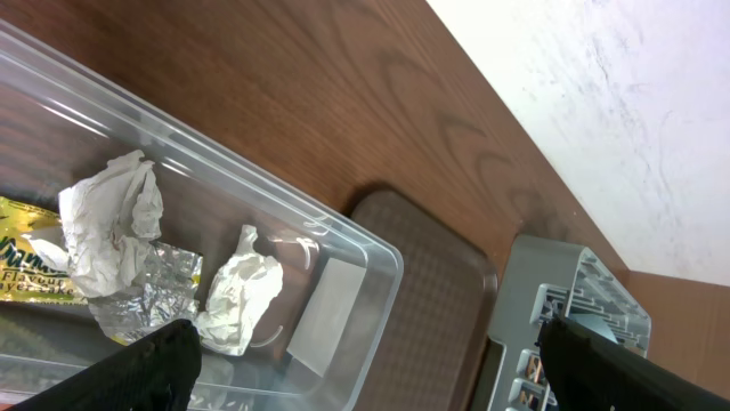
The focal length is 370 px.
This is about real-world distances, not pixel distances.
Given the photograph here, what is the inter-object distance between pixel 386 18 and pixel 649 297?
1027 millimetres

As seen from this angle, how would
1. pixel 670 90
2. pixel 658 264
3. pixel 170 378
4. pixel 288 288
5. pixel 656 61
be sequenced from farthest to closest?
pixel 658 264 > pixel 670 90 > pixel 656 61 > pixel 288 288 > pixel 170 378

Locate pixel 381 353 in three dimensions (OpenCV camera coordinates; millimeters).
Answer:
(15, 165, 417)

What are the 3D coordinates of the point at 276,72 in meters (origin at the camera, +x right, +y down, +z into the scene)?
(-0.079, -0.115, 0.318)

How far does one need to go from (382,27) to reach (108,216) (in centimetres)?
31.2

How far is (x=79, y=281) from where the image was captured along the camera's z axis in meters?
0.208

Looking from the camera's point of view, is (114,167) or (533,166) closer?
(114,167)

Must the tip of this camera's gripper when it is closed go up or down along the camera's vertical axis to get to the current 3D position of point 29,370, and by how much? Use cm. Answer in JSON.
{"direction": "down", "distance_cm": 4.8}

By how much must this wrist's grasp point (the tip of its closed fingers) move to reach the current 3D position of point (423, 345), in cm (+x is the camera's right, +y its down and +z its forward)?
(7.1, 14.0, 36.8)

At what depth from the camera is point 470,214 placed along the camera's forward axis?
0.512 meters

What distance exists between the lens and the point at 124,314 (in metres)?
0.216

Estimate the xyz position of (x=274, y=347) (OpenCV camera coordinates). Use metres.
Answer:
(-0.083, 0.125, 0.328)

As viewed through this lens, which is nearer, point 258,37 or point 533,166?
point 258,37

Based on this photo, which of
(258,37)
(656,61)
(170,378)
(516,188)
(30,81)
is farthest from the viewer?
(516,188)

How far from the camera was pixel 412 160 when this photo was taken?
0.431 meters

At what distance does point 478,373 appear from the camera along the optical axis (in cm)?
53.8

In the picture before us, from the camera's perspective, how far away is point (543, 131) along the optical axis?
0.585 m

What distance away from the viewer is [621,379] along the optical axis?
6.5cm

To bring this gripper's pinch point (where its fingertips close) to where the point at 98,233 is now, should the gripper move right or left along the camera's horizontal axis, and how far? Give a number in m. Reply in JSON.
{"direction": "left", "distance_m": 0.149}

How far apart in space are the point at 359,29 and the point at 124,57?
8.41 inches

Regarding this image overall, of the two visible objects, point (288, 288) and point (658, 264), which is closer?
point (288, 288)

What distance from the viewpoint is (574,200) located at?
744 mm

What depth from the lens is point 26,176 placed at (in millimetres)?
218

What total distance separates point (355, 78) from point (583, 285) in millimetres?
539

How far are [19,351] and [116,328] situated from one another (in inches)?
2.04

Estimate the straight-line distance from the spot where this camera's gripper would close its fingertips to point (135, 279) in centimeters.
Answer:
19.6

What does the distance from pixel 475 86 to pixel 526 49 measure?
0.078 meters
